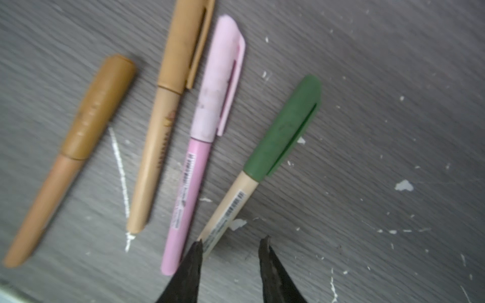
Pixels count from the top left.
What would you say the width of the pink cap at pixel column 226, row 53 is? about 1.8 centimetres
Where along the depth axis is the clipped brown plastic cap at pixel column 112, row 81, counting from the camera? about 8.7 centimetres
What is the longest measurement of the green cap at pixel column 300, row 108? about 6.2 centimetres
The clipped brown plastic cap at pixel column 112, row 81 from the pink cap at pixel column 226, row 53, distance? about 6.0 centimetres
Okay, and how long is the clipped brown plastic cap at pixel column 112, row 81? about 5.9 centimetres
